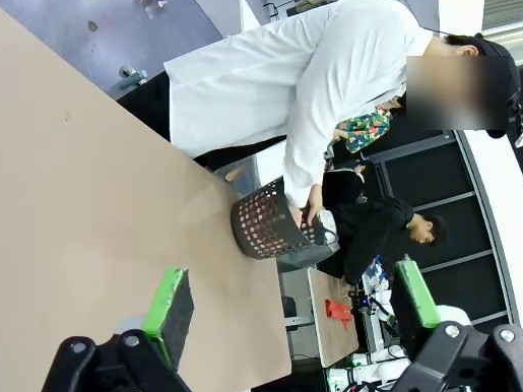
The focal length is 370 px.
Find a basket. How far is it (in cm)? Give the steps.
Pixel: (266, 232)
Edge pixels: (255, 192), (290, 252)
Size in the image = √((290 − 255)² + (252 − 192)²) = 69 px
Real size ≈ 19.5 cm
Distance from the camera = focal length × real size ÷ size in the image = 370 × 19.5 ÷ 69 = 104.6 cm
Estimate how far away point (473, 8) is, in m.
3.16
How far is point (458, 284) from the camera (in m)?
4.19
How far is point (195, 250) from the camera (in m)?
0.83
